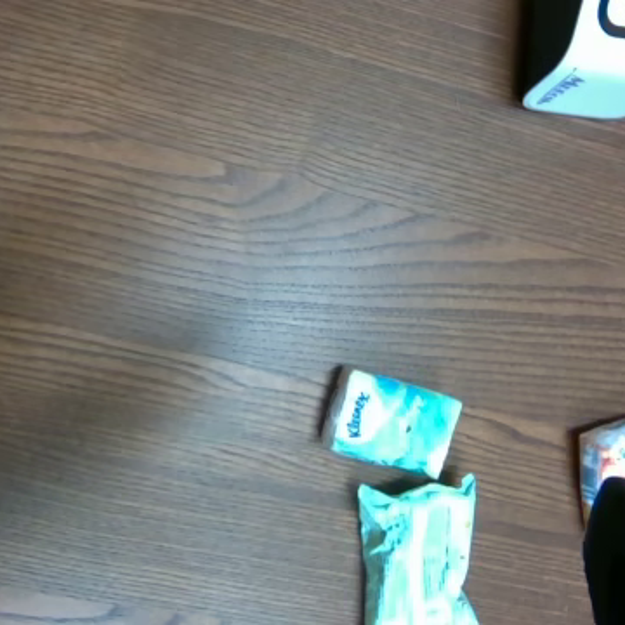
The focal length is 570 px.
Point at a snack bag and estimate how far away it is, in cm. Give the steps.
Position in the image: (415, 523)
Edge pixels: (364, 550), (470, 549)
Size in pixels = √((470 − 364)² + (550 − 549)²) = 106 px
Actual size ≈ 6.7 cm
Distance = focal length × actual size ÷ size in pixels = 570 × 6.7 ÷ 106 = 36.0 cm
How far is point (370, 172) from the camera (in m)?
0.372
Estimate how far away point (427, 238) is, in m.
0.378
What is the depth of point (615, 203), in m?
0.399
